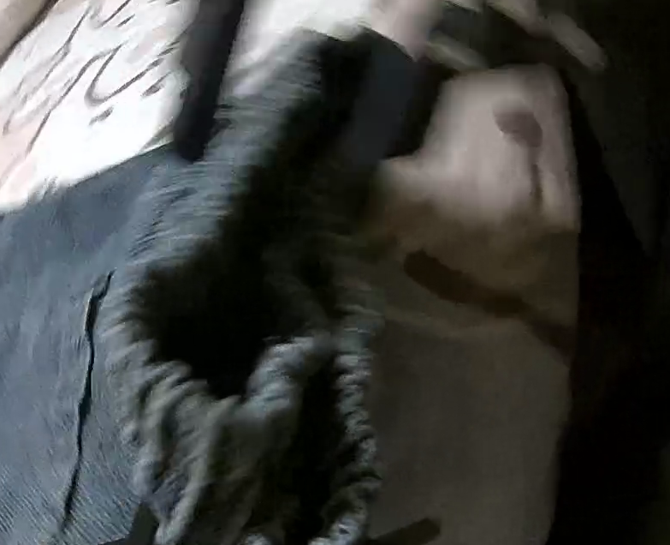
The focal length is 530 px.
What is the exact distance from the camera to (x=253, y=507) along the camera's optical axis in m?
0.086

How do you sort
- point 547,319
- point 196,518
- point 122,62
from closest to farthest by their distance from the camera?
1. point 196,518
2. point 547,319
3. point 122,62

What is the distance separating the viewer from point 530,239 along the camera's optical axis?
17.8cm

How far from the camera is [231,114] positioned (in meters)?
0.127

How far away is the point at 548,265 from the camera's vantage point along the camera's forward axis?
0.171 m

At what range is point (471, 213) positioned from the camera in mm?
191

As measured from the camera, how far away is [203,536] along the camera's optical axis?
82mm

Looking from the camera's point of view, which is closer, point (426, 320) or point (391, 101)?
point (391, 101)

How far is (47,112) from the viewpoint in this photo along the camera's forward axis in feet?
1.501

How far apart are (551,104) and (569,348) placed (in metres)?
0.109

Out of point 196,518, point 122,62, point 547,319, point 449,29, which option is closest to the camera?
point 196,518

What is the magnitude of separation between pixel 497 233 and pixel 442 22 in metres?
0.091

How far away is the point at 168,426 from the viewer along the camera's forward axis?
0.082m

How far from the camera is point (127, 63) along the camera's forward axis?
1.409ft

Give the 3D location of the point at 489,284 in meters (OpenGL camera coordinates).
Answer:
(0.053, -0.003, -0.174)

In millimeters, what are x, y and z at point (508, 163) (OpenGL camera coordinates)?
(69, 45, -198)

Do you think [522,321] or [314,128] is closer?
[314,128]

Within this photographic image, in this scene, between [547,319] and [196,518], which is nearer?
[196,518]

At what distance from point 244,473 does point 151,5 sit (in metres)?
0.571

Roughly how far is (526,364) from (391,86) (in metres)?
0.092

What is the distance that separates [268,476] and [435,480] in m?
0.071

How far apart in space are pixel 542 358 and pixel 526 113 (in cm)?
10.9

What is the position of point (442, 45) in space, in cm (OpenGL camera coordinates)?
(2.6, 5.2, -11.1)
